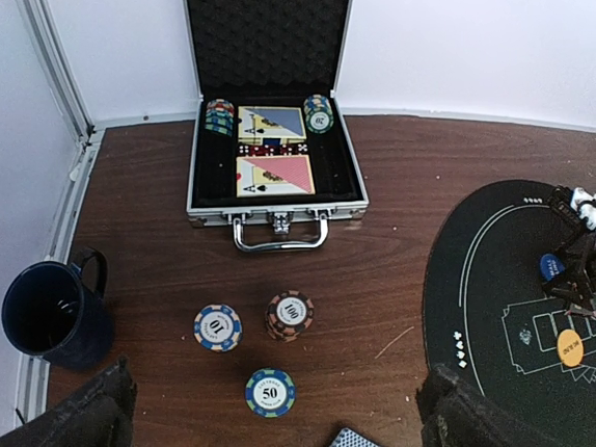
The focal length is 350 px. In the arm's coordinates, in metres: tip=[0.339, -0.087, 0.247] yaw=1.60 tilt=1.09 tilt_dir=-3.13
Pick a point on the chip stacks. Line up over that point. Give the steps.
Chip stacks: at (271, 392)
Spot straight below the gripper: (267, 425)
Error right in the picture ≈ 0.003 m
Error up in the picture ≈ 0.026 m
Picture right, in the arm's axes = (cos(yaw), sin(yaw)) = (cos(1.60), sin(1.60)) = (-0.029, 1.000)
Picture up, in the arm's axes = (-sin(yaw), cos(yaw)) = (-1.000, -0.029)
Move = error right × picture right + error up × picture up = 0.003 × (-0.029, 1.000) + 0.026 × (-1.000, -0.029) = (-0.026, 0.002) m
Goal = tip + move = (0.339, -0.087) + (-0.026, 0.002) = (0.313, -0.085) m
Length of the move = √((-0.026)² + 0.002²) = 0.026 m
Lined up to begin with (within 0.02 m)? 0.026 ≥ 0.02, so no
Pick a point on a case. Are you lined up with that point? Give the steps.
Case: at (274, 213)
Spot straight below the gripper: (267, 425)
Error right in the picture ≈ 0.004 m
Error up in the picture ≈ 0.216 m
Picture right, in the arm's axes = (cos(yaw), sin(yaw)) = (cos(1.60), sin(1.60)) = (-0.029, 1.000)
Picture up, in the arm's axes = (-sin(yaw), cos(yaw)) = (-1.000, -0.029)
Move = error right × picture right + error up × picture up = 0.004 × (-0.029, 1.000) + 0.216 × (-1.000, -0.029) = (-0.216, -0.002) m
Goal = tip + move = (0.339, -0.087) + (-0.216, -0.002) = (0.123, -0.089) m
Length of the move = √((-0.216)² + (-0.002)²) = 0.216 m
Lined up (within 0.02 m)? 0.216 ≥ 0.02, so no
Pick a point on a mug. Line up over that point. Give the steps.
Mug: at (51, 312)
Spot straight below the gripper: (267, 425)
Error right in the picture ≈ -0.229 m
Error up in the picture ≈ 0.086 m
Picture right, in the arm's axes = (cos(yaw), sin(yaw)) = (cos(1.60), sin(1.60)) = (-0.029, 1.000)
Picture up, in the arm's axes = (-sin(yaw), cos(yaw)) = (-1.000, -0.029)
Move = error right × picture right + error up × picture up = -0.229 × (-0.029, 1.000) + 0.086 × (-1.000, -0.029) = (-0.079, -0.231) m
Goal = tip + move = (0.339, -0.087) + (-0.079, -0.231) = (0.260, -0.318) m
Length of the move = √((-0.079)² + (-0.231)²) = 0.244 m
Lined up to begin with (within 0.02 m)? 0.244 ≥ 0.02, so no
